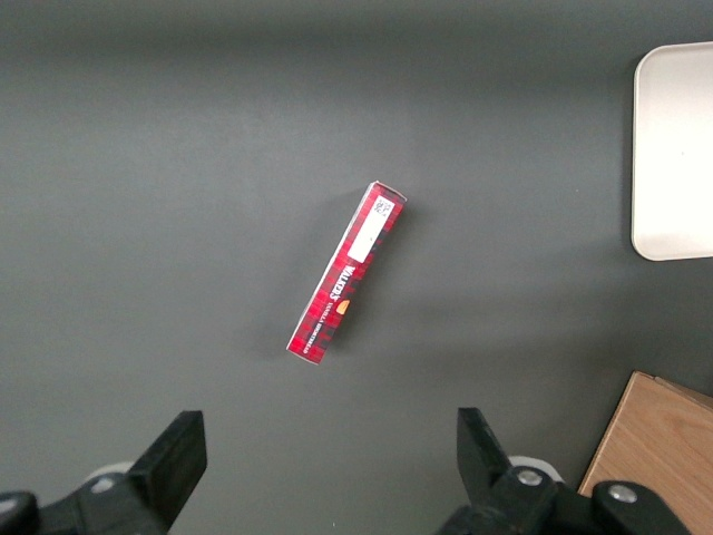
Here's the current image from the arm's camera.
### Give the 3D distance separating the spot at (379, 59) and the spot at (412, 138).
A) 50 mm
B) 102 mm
B)

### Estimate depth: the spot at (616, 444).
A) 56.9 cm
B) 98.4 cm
A)

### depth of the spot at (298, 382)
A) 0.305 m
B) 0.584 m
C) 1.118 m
B)

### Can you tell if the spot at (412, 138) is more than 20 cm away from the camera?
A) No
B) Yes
B)

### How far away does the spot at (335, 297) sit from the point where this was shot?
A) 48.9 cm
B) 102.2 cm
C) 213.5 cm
A)

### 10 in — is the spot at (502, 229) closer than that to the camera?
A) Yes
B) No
B)

